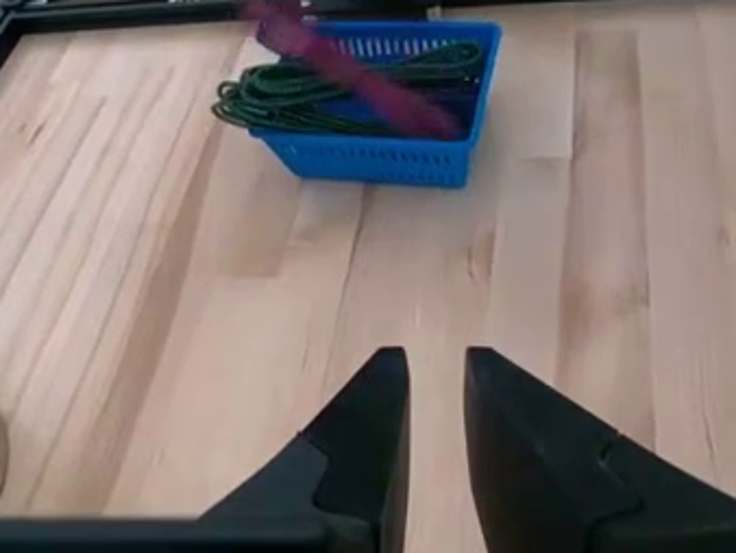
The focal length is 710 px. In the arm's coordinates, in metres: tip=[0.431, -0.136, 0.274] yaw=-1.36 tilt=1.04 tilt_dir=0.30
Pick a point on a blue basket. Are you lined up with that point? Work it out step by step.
Blue basket: at (342, 157)
Spot straight below the gripper: below the picture
Gap right in the picture ≈ -0.067 m
Gap up in the picture ≈ 0.298 m
Picture right, in the arm's axes = (cos(yaw), sin(yaw)) = (cos(-1.36), sin(-1.36)) = (0.209, -0.978)
Picture up, in the arm's axes = (-sin(yaw), cos(yaw)) = (0.978, 0.209)
Move = gap right × picture right + gap up × picture up = -0.067 × (0.209, -0.978) + 0.298 × (0.978, 0.209) = (0.277, 0.128) m
New position = tip + move = (0.431, -0.136) + (0.277, 0.128) = (0.708, -0.008) m
Distance to move = √(0.277² + 0.128²) = 0.305 m
Lined up (within 0.02 m)? 0.305 ≥ 0.02, so no
